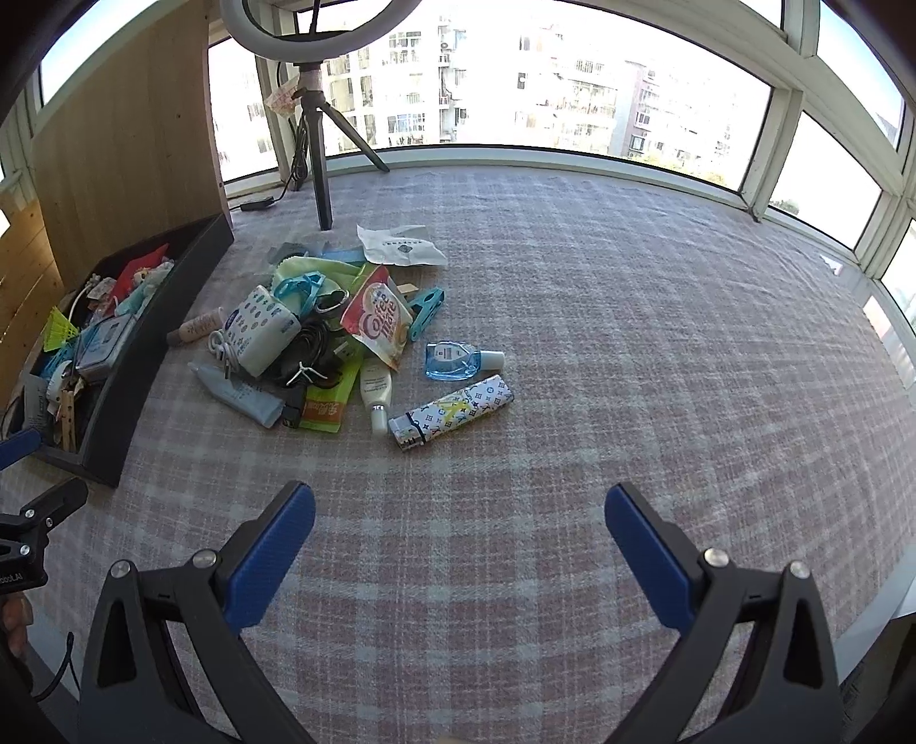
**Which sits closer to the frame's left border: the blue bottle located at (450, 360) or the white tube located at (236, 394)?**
the white tube

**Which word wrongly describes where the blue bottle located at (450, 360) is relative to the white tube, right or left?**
left

